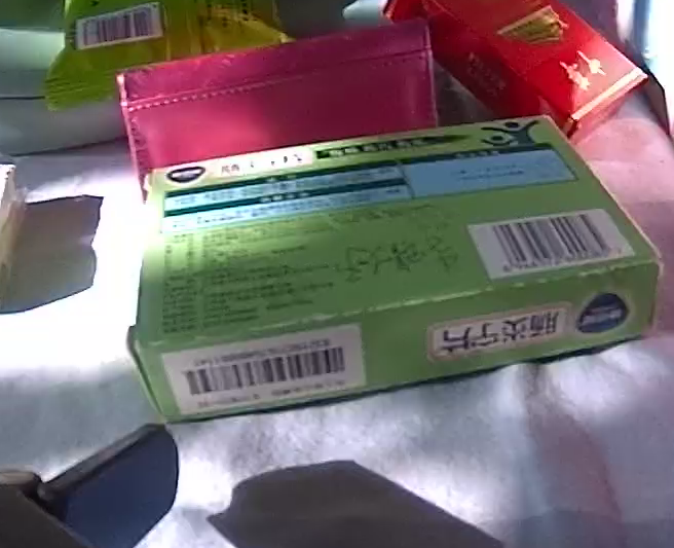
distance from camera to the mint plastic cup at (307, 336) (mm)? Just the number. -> No mint plastic cup in this image
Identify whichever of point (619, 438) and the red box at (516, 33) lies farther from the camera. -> red box at (516, 33)
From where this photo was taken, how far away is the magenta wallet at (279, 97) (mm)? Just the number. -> 230
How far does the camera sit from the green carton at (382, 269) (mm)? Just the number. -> 173
